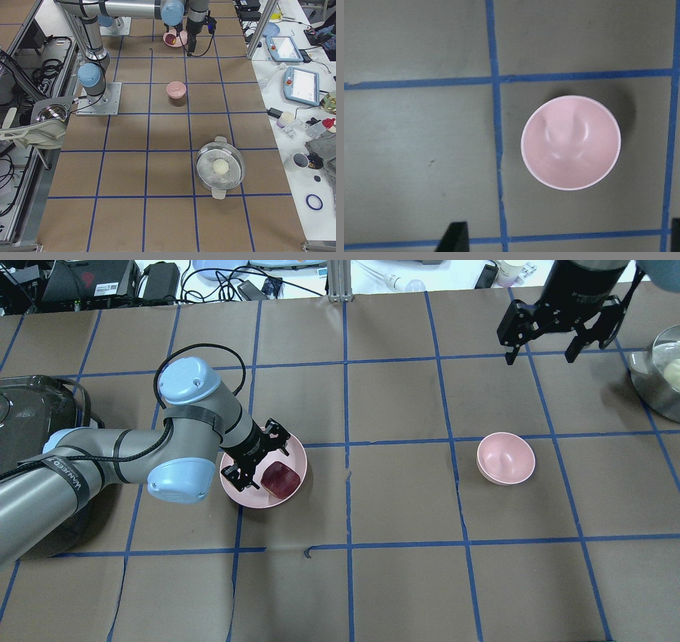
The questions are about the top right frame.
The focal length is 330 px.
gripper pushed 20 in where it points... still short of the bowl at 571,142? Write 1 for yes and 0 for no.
0
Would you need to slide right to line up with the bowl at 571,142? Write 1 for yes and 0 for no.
1
